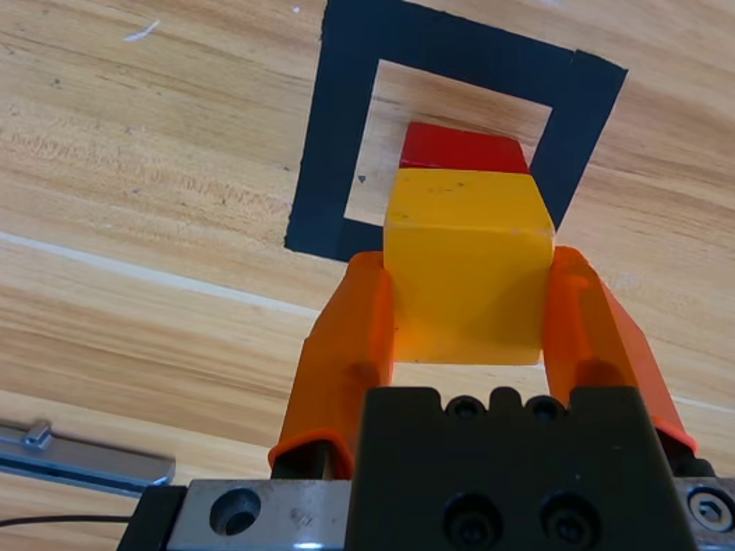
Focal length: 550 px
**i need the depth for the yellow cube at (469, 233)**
Close to 0.128 metres.

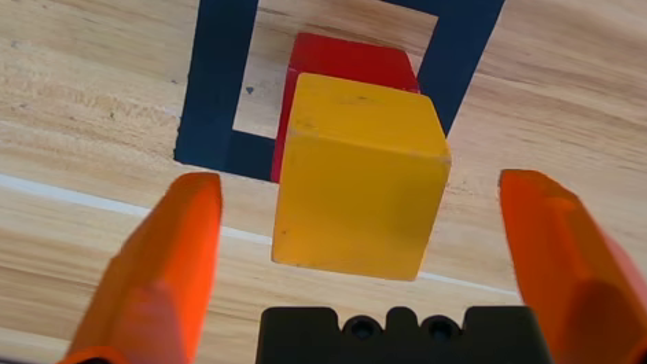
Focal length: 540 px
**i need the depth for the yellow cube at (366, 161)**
Close to 0.126 metres.

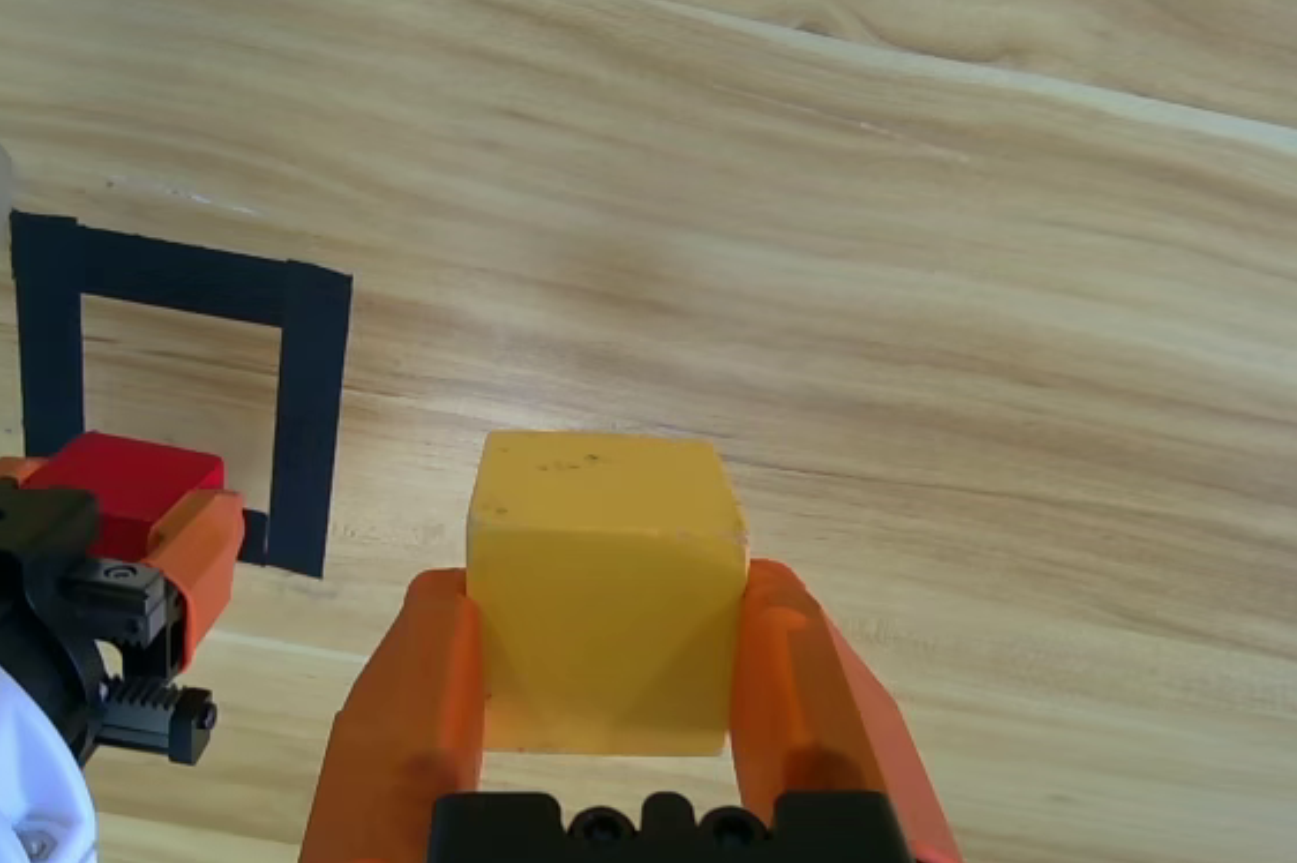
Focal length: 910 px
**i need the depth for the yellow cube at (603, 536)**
Close to 0.129 metres.

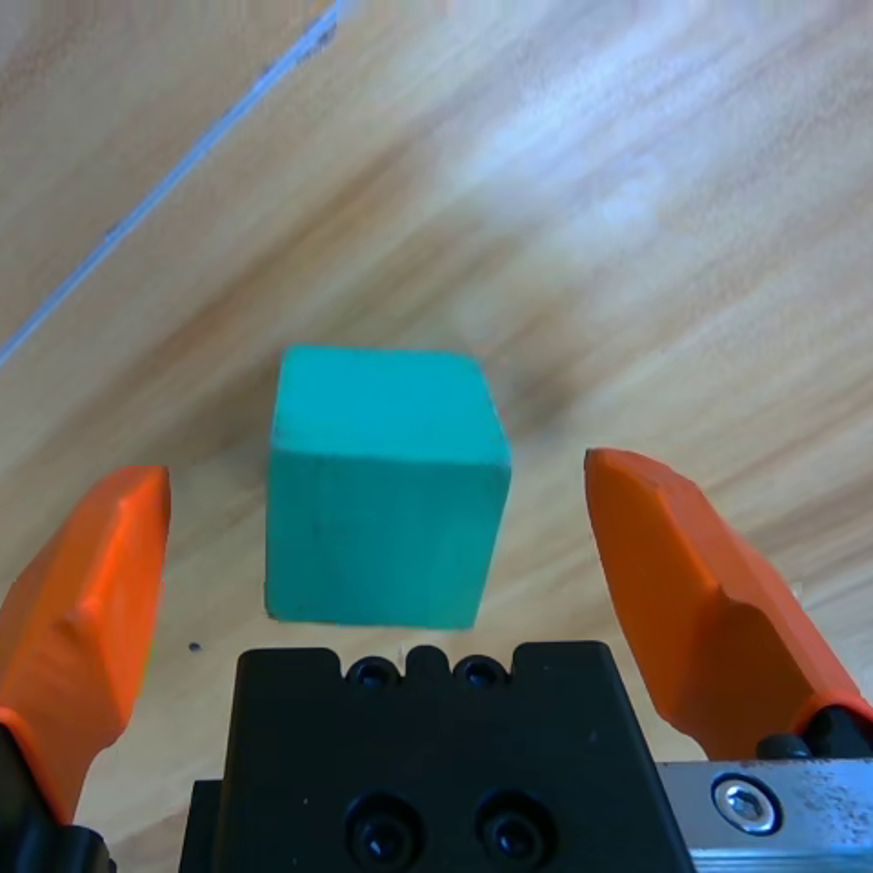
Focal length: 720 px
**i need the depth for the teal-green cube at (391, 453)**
Close to 0.118 metres.

